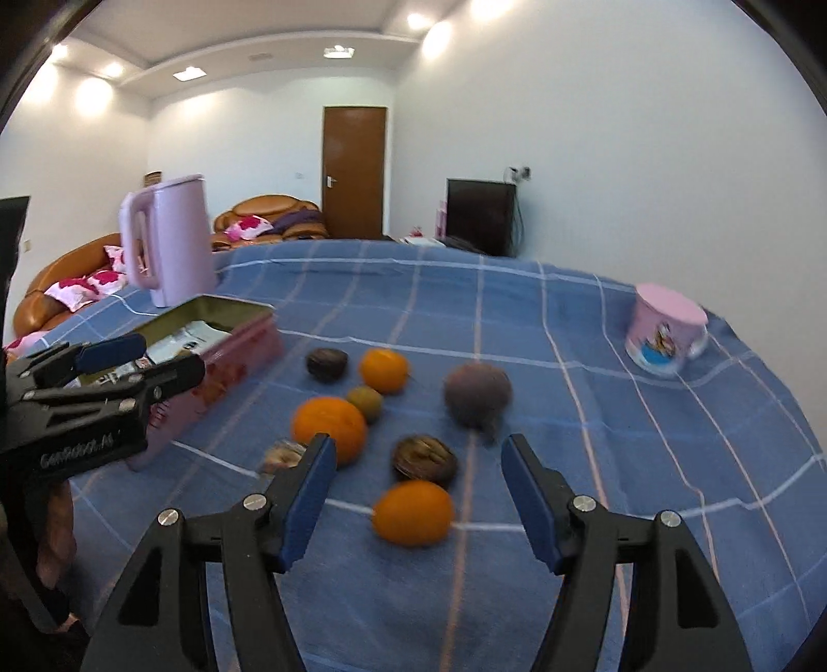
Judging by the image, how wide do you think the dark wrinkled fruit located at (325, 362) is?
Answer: 3.5 centimetres.
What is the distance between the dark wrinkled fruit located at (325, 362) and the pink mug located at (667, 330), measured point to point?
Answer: 35.4 centimetres.
